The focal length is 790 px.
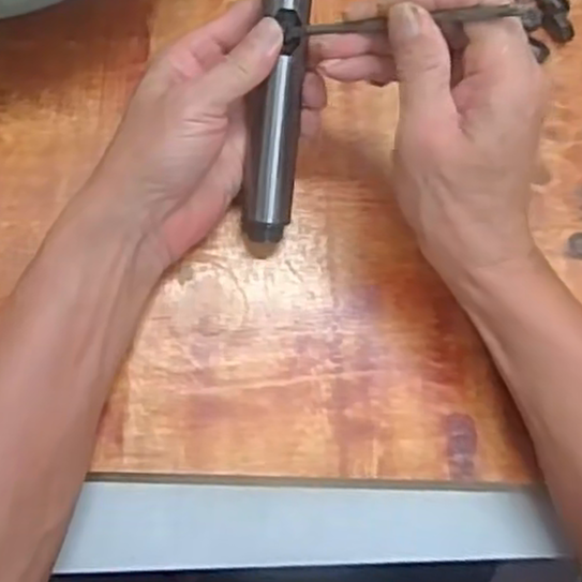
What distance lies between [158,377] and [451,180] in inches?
6.79

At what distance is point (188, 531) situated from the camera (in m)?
0.41

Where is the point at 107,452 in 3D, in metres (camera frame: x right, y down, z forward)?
(-0.088, 0.075, 0.385)

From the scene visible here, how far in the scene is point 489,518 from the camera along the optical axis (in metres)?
0.41

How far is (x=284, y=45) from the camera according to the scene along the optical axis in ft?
1.24

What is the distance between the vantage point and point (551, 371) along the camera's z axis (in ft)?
1.17

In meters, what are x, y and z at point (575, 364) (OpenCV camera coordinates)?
(0.118, 0.028, 0.353)

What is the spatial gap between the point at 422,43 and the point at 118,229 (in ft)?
0.53

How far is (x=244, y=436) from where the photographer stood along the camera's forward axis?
395 millimetres

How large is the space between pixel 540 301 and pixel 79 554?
24.1 centimetres

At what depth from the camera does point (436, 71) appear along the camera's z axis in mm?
334

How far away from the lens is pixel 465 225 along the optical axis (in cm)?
34.6

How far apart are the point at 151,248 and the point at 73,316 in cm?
5.1

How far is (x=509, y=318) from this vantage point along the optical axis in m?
0.36

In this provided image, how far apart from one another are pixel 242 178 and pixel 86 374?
127mm

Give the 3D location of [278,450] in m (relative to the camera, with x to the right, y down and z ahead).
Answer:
(-0.008, 0.074, 0.396)

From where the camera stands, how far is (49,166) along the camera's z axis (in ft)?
1.37
